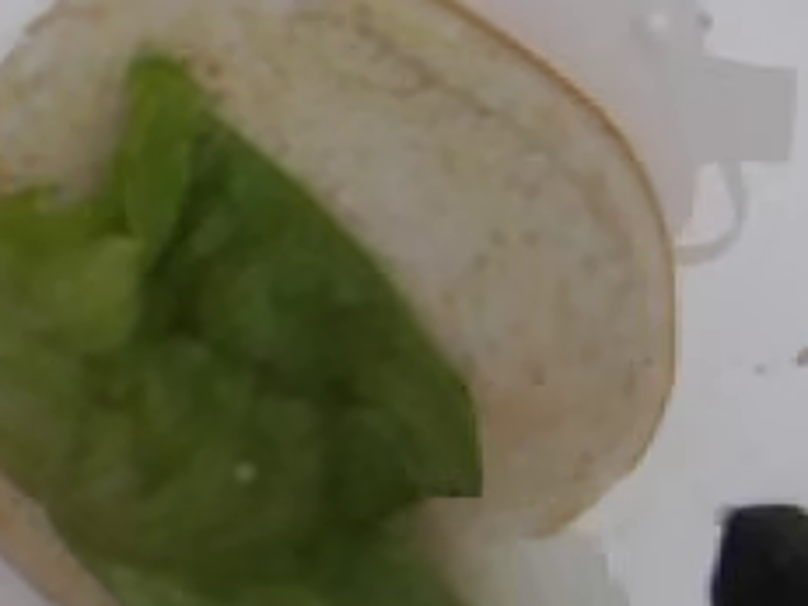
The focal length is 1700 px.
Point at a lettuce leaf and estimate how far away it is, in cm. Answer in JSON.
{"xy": [176, 355], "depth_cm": 18.6}
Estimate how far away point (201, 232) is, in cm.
18.7
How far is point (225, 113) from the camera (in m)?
0.196
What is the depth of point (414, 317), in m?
0.197
